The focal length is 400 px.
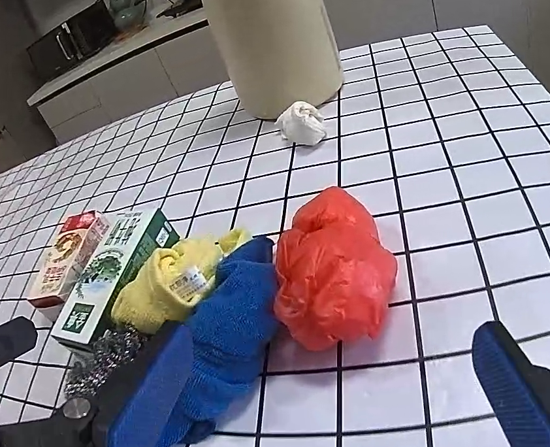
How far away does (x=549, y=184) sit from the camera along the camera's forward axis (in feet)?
0.794

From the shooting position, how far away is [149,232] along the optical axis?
317 mm

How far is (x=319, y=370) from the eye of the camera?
21.8cm

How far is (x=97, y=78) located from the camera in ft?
5.851

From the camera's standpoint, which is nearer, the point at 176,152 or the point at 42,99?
the point at 176,152

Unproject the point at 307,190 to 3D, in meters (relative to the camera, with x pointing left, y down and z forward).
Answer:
(-0.028, -0.028, 0.335)

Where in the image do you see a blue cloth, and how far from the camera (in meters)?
(229, 327), 0.206 meters

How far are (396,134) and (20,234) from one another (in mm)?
522

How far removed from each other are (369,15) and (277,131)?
4.327 ft

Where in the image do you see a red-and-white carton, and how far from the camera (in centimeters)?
[68,266], 33.2 centimeters

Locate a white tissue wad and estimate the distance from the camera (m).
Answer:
[302,122], 0.360 m

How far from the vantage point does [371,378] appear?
0.203 meters

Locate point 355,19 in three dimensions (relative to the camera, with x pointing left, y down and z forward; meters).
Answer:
(-0.311, -0.838, 1.471)

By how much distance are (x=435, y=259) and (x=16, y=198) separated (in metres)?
0.693

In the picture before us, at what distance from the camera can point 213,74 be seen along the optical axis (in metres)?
1.726

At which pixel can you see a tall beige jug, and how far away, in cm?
(264, 7), 35.5 cm

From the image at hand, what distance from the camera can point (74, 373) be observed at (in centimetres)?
22.8

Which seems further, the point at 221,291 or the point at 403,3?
the point at 403,3

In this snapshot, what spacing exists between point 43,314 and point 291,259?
266mm

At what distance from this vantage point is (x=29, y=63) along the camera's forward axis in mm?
2010

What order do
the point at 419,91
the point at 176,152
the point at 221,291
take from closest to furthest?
the point at 221,291
the point at 419,91
the point at 176,152

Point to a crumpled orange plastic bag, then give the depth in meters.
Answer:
(333, 272), 0.198 meters

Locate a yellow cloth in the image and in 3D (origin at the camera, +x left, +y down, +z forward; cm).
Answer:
(170, 285), at (6.2, 3.6, 22.8)
